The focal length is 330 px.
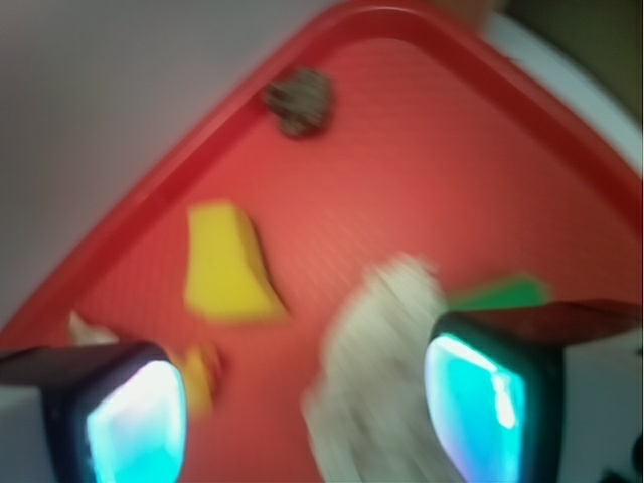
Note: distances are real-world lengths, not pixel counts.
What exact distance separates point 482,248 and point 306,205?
0.086 meters

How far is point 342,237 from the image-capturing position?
0.162 meters

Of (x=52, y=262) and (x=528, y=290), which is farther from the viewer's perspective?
(x=52, y=262)

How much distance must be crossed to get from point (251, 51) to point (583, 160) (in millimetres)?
178

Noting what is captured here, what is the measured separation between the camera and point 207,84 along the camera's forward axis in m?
0.183

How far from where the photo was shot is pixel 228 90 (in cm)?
18.2

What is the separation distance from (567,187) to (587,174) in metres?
0.011

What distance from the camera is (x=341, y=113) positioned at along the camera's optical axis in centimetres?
17.2

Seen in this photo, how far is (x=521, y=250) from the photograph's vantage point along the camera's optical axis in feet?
0.486

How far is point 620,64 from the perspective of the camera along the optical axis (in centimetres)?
14.4

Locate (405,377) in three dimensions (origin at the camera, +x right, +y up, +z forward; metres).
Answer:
(0.042, -0.055, 0.137)

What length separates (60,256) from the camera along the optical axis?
184 mm

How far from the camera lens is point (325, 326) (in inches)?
6.15

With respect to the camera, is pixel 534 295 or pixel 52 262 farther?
pixel 52 262

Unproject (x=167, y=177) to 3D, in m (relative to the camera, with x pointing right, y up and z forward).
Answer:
(-0.075, 0.037, 0.178)

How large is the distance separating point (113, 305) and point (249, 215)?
0.294 feet

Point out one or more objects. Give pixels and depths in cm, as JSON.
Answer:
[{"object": "sponge", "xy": [498, 292], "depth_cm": 13.6}, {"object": "cloth", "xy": [377, 363], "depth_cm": 14.0}]
